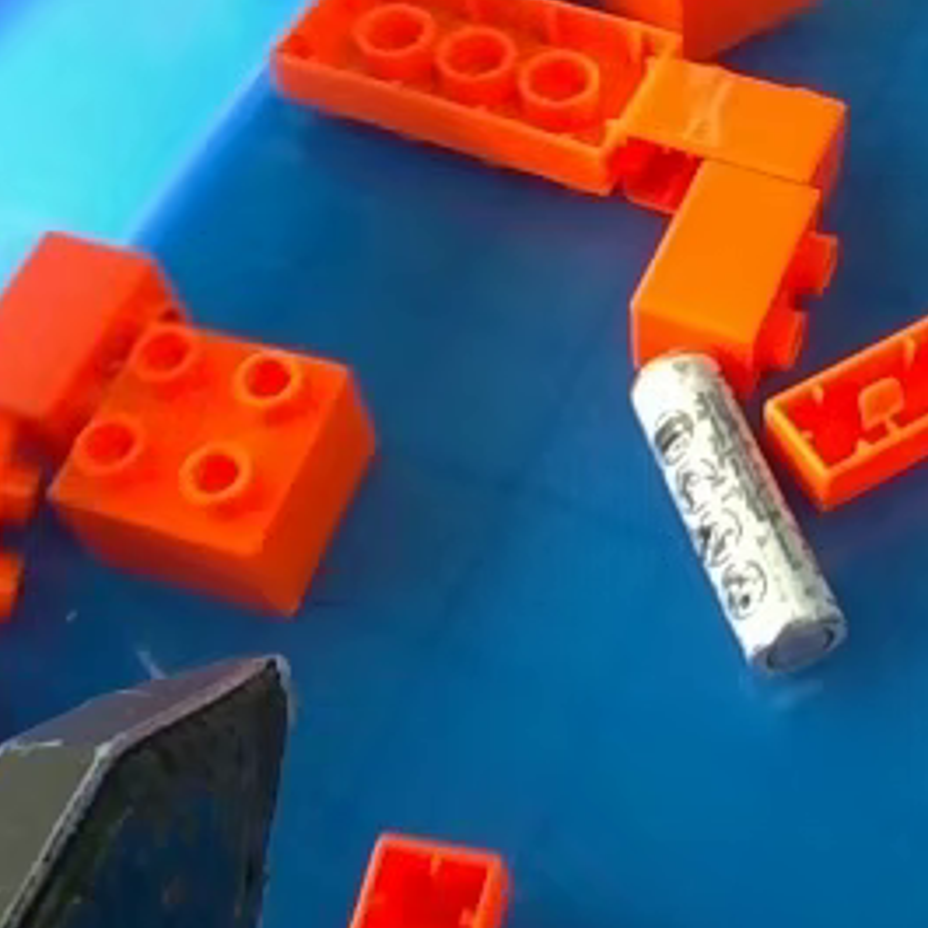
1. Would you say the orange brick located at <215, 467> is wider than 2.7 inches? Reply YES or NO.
NO
